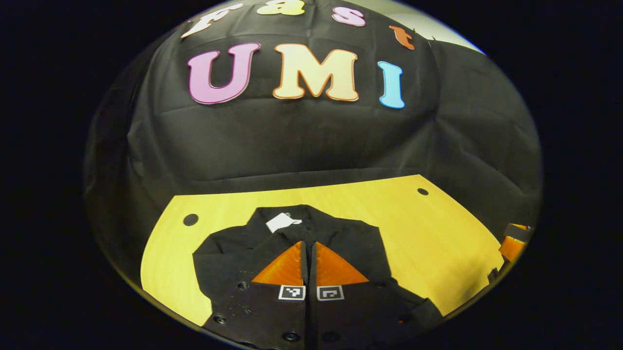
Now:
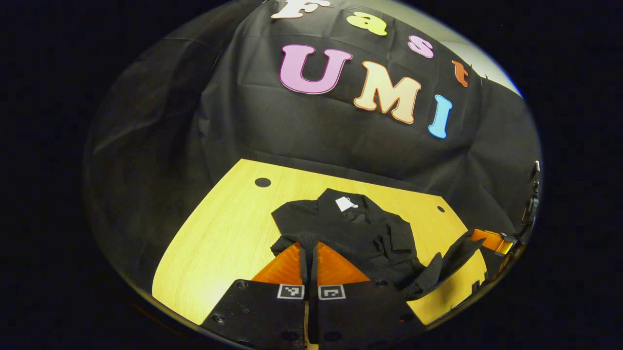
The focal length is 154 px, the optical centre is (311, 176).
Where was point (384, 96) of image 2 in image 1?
[310, 76]
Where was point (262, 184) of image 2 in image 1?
[189, 223]
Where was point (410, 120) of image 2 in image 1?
[353, 97]
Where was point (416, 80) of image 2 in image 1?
[349, 51]
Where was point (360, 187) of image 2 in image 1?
[306, 195]
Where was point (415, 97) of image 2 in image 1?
[353, 69]
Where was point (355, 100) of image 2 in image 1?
[275, 91]
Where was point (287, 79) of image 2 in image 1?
[198, 94]
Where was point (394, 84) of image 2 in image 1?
[321, 61]
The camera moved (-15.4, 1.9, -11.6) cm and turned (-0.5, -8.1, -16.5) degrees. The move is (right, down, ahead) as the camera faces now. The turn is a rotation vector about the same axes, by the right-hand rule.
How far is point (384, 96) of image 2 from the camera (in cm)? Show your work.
In image 1: (310, 76)
Lens distortion: too large to triangulate
Estimated depth ≈ 57.3 cm
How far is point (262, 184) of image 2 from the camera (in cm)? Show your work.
In image 1: (189, 223)
Lens distortion: too large to triangulate
Estimated depth ≈ 46.1 cm
